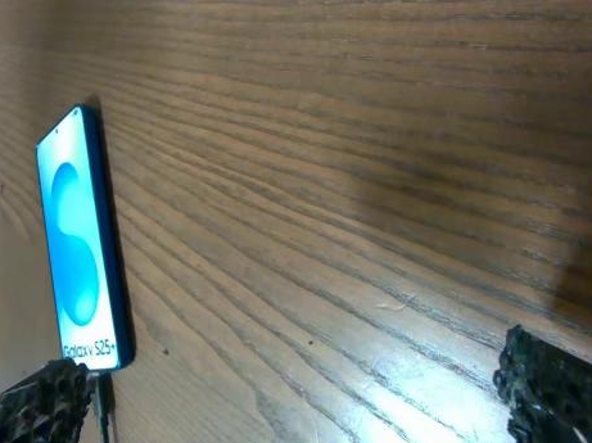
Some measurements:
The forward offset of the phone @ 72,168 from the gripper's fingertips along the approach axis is 6.9 in.
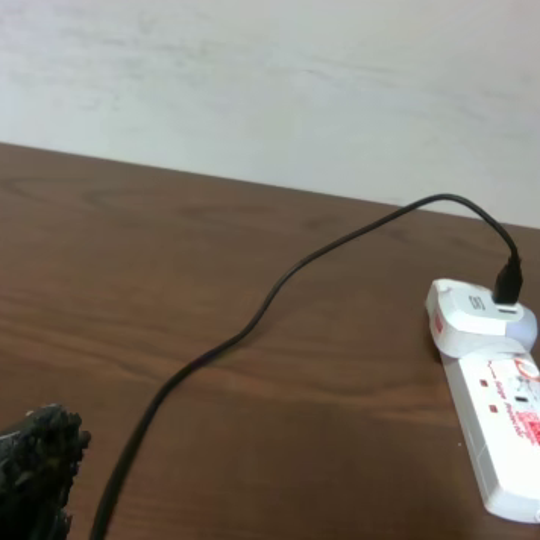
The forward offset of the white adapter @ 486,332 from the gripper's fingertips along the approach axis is 8.4 in.
